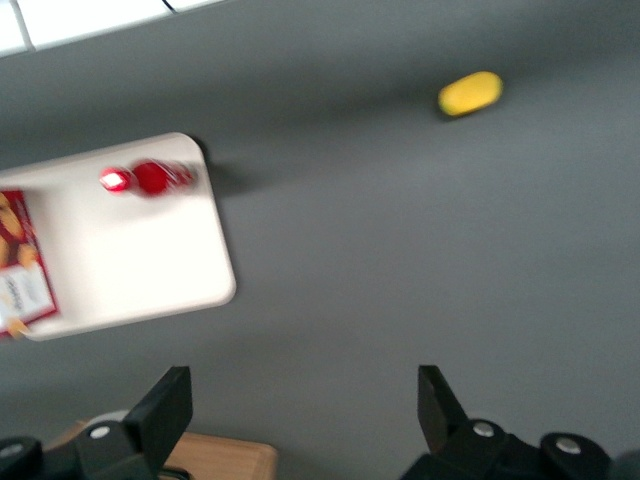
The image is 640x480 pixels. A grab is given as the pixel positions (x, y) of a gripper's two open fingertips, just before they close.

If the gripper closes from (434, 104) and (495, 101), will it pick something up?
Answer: Yes

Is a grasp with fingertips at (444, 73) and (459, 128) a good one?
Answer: Yes

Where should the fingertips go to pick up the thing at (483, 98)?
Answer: [[460, 73], [470, 119]]

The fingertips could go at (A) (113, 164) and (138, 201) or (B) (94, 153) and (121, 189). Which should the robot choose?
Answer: A

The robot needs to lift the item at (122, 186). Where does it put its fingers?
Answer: [[111, 157], [148, 203]]

